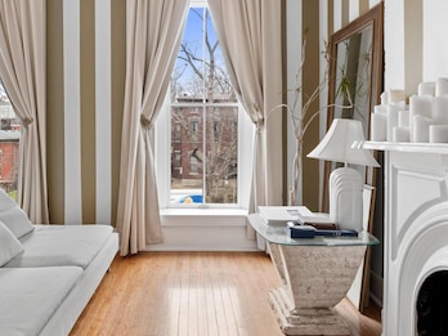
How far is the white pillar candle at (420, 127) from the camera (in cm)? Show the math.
Edges: (421, 115), (421, 142)
True size ~ 10.4 cm
Apparent size = 142 - 115 = 27 px
Focal length ~ 470 px
Distance from the camera = focal length * true size / apparent size = 470 * 10.4 / 27 = 181.0 cm
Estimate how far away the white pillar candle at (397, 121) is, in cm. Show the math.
Edges: (397, 102), (397, 141)
True size ~ 17.6 cm
Apparent size = 141 - 102 = 39 px
Distance from the camera = focal length * true size / apparent size = 470 * 17.6 / 39 = 212.1 cm
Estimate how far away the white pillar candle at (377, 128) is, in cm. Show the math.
Edges: (379, 112), (378, 141)
True size ~ 14.2 cm
Apparent size = sqrt((379 - 378)**2 + (141 - 112)**2) = 29 px
Distance from the camera = focal length * true size / apparent size = 470 * 14.2 / 29 = 230.1 cm
